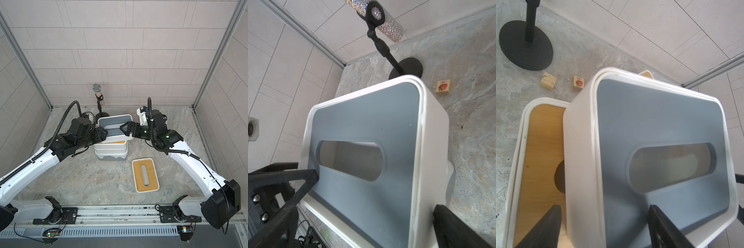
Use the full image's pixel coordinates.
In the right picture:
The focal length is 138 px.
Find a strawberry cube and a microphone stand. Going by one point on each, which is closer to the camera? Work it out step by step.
Strawberry cube: at (578, 81), depth ≈ 37.0 cm
Microphone stand: at (526, 45), depth ≈ 31.8 cm
Comparison: 31.8 < 37.0
Closer: microphone stand
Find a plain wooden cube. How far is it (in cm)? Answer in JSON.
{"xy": [548, 82], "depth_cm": 32.5}
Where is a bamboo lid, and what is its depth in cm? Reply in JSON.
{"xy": [541, 150], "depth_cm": 10.9}
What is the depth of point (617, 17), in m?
0.43
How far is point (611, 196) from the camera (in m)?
0.08
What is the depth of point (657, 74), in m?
0.62
